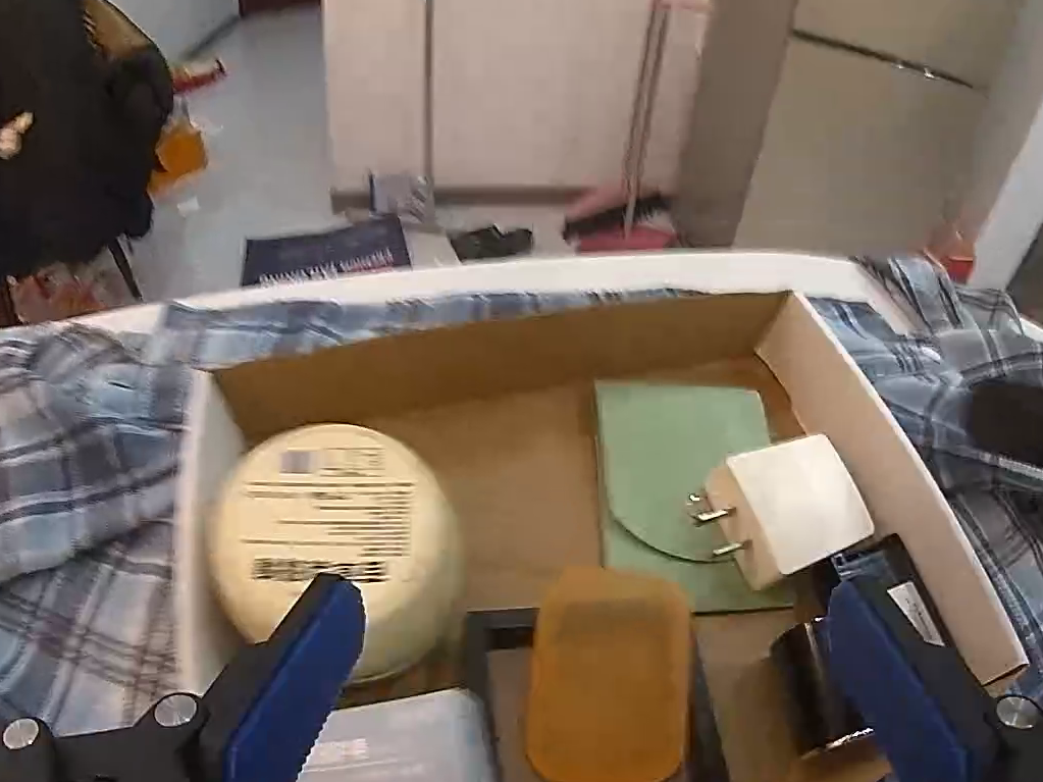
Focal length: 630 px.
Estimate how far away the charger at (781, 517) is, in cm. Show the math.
Actual span ≈ 4.5 cm
Endpoints: (750, 450), (805, 568)
Apparent span = √((805 - 750)² + (568 - 450)²) = 130 px
Distance from the camera = focal length · actual span / apparent span = 630 · 4.5 / 130 = 21.8 cm
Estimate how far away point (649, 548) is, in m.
0.214
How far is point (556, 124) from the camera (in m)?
1.520
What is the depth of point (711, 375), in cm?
27.2
